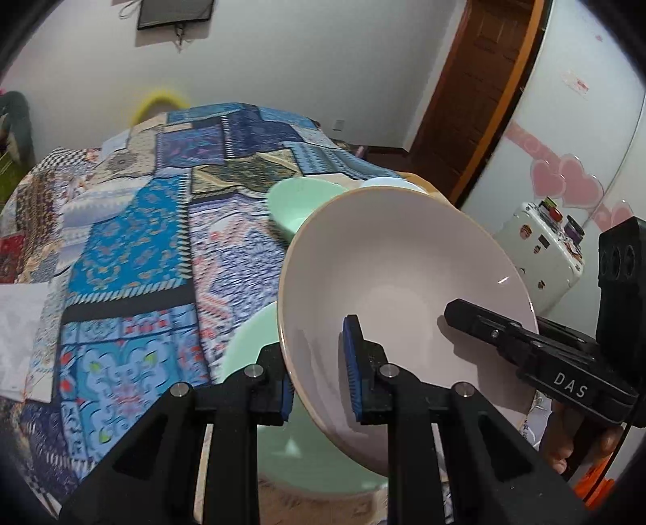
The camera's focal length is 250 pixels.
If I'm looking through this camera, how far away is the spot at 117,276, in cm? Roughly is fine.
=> 23cm
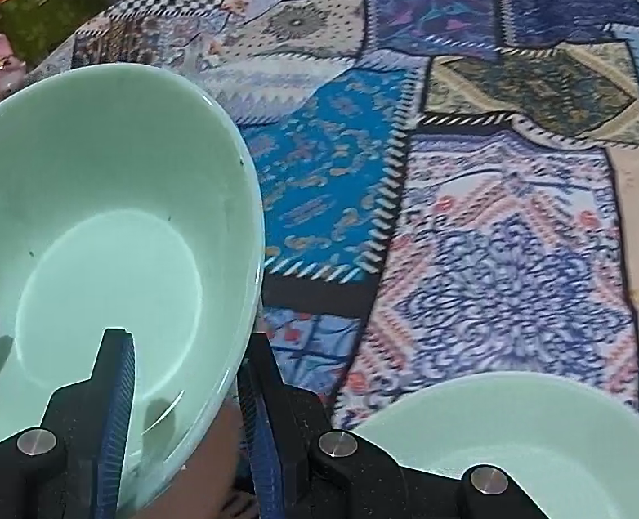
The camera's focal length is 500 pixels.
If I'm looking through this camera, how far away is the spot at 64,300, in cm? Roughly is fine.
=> 15cm
